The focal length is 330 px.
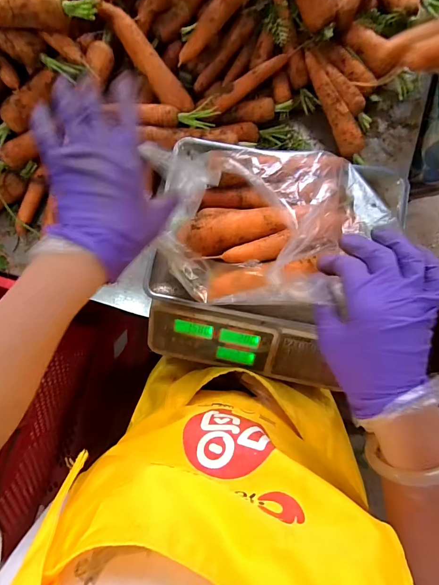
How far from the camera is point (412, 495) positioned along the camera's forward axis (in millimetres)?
260

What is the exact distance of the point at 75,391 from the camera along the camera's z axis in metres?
0.799

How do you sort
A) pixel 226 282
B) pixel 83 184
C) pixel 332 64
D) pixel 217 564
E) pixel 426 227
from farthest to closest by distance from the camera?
pixel 426 227 → pixel 332 64 → pixel 226 282 → pixel 83 184 → pixel 217 564

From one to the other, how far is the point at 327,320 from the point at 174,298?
0.238 m

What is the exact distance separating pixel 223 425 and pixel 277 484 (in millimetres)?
79

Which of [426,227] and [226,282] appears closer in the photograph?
[226,282]

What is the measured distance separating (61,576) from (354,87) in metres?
0.697

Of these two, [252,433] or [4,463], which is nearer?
[252,433]

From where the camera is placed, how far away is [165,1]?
0.489 m

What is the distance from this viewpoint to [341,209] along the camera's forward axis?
0.393 metres

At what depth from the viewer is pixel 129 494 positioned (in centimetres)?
20.7

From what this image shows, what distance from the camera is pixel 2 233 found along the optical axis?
1.946ft

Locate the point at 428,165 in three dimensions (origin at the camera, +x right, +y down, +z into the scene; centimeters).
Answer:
(41.8, -25.3, 66.6)

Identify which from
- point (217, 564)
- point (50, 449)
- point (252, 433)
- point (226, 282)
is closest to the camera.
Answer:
point (217, 564)

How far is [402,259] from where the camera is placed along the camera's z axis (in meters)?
0.264

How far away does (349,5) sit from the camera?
1.708 ft

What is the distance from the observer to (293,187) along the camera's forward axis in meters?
0.418

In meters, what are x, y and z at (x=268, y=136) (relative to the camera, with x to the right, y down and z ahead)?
(0.085, -0.274, 0.579)

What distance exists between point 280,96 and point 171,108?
0.613ft

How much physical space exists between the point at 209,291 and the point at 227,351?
0.551 feet

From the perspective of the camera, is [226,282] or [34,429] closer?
[226,282]

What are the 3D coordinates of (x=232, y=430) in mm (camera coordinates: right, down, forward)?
(12, 130, 308)

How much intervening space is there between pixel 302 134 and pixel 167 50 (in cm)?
26.5
